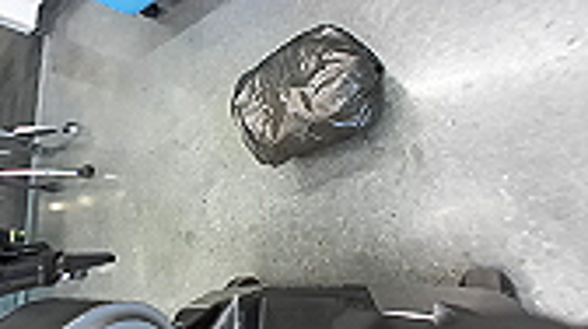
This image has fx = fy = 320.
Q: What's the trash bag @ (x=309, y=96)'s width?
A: ~31.9 cm
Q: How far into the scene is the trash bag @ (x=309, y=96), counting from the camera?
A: ~63.7 cm
